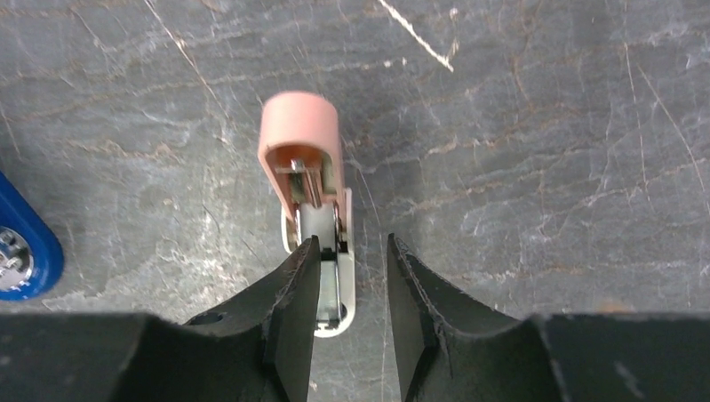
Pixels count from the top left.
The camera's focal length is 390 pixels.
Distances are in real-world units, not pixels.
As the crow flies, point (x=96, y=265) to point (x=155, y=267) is 1.1 inches.
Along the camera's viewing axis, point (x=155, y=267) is 6.9 inches out.
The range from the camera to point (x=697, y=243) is 6.7 inches.
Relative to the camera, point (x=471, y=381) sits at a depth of 2.1 inches.
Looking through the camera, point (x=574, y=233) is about 6.7 inches away.
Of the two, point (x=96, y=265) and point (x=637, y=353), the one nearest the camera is point (x=637, y=353).
